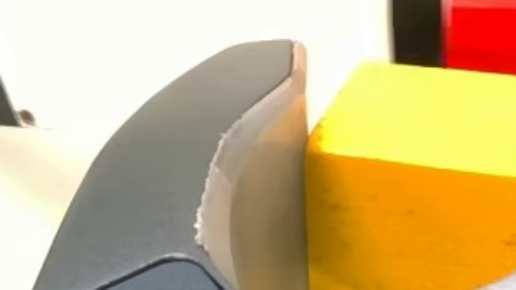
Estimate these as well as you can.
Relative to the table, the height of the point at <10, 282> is 0 millimeters.
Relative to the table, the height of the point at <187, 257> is 154 millimeters.
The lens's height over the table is 202 millimeters.
